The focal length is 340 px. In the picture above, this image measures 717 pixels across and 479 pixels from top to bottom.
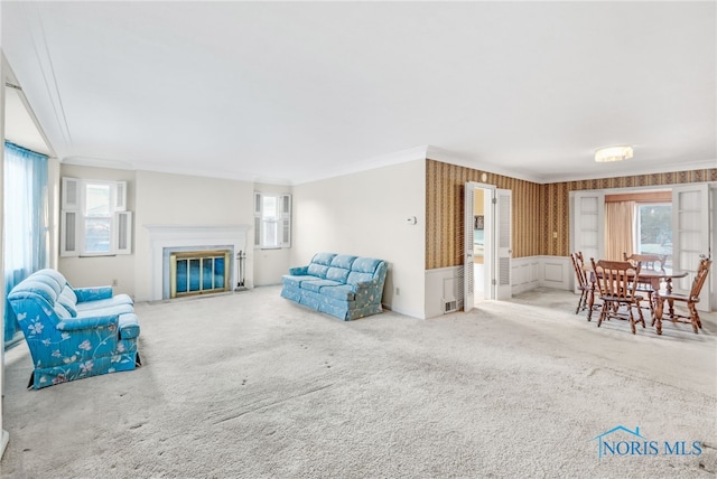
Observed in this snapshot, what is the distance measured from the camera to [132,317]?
3.54 meters

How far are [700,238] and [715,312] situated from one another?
4.02 feet

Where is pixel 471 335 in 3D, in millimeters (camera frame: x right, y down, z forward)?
(1437, 1222, 4316)

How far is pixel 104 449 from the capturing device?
2.07 metres

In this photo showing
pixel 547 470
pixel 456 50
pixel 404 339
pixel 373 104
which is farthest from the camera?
pixel 404 339

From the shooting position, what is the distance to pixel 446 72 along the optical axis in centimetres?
261

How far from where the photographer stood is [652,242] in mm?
8906

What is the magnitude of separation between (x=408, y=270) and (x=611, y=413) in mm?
3079

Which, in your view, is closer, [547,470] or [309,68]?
[547,470]

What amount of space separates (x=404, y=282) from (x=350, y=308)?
985 millimetres

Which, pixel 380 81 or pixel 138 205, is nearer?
pixel 380 81

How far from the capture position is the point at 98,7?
1.88 meters

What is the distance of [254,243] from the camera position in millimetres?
7758

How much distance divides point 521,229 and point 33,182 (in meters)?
8.15

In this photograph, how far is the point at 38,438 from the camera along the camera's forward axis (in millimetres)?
2174

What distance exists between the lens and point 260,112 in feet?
11.6

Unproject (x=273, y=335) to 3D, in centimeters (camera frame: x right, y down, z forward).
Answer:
(-107, 121, 429)

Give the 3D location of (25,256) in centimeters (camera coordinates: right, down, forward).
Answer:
(-394, 21, 400)

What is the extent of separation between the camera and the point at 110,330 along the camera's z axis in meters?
3.14

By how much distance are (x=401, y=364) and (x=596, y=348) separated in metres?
2.31

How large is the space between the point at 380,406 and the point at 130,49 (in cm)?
312

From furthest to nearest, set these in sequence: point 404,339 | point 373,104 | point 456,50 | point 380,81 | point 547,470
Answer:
point 404,339
point 373,104
point 380,81
point 456,50
point 547,470

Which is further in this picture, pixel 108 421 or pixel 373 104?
pixel 373 104
